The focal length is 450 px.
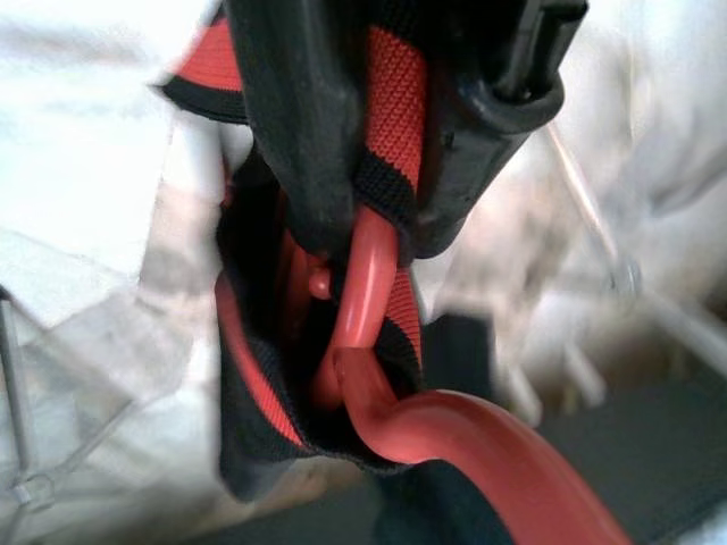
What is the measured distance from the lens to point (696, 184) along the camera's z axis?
109.0cm

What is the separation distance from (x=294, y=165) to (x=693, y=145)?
1245mm

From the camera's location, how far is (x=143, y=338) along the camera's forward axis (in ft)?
3.31

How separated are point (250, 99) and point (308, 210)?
0.057 feet

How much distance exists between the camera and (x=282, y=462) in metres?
0.12

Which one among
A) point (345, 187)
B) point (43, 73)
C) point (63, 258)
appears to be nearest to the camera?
point (345, 187)

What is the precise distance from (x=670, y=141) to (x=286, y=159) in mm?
1190

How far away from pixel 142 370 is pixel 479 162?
116.6cm

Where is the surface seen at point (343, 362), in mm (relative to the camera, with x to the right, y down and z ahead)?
(-3, 14, 78)

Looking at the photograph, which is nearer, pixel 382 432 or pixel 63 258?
pixel 382 432

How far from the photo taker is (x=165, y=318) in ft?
3.24

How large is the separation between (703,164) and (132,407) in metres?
1.51

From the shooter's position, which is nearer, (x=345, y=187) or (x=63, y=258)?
(x=345, y=187)

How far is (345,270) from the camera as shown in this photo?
0.254ft

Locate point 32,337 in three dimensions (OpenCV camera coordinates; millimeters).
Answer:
(-693, 121, 943)

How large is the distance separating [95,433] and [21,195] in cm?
62.7

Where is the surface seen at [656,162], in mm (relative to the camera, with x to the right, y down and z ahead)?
(666, -266, 1017)

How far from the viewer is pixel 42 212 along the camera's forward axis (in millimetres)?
787

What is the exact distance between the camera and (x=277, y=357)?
0.09 metres

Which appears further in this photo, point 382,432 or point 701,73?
point 701,73

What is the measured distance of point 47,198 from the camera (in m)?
0.77

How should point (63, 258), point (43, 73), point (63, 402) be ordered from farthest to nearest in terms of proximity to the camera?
point (63, 402), point (63, 258), point (43, 73)

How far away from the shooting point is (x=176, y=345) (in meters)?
1.04
